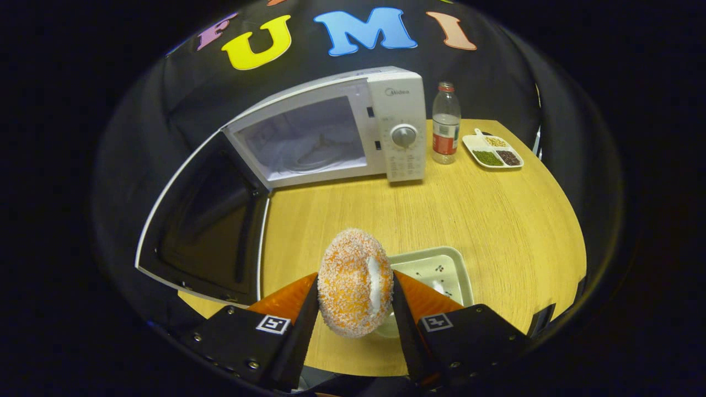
Along the viewing direction, how far away is the small white plate at pixel (436,270)?
A: 23.6 cm
B: 13.5 cm
A
In this picture, how far from the camera is the wooden table at pixel (485,220)?
A: 12.8 cm
B: 52.0 cm
C: 25.8 cm
C
Is the camera more than 20 cm away from the red label at pixel (445,124)?
A: Yes
B: No
A
